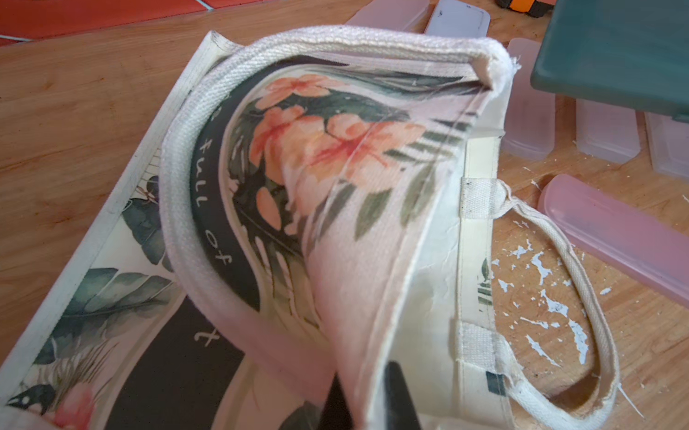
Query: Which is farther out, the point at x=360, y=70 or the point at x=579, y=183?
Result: the point at x=579, y=183
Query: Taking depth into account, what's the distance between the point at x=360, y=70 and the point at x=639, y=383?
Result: 37.8 centimetres
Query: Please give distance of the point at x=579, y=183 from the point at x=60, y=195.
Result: 59.0 centimetres
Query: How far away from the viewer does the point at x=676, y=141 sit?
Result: 39.0 centimetres
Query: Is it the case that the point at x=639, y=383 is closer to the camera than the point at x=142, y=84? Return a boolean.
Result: true
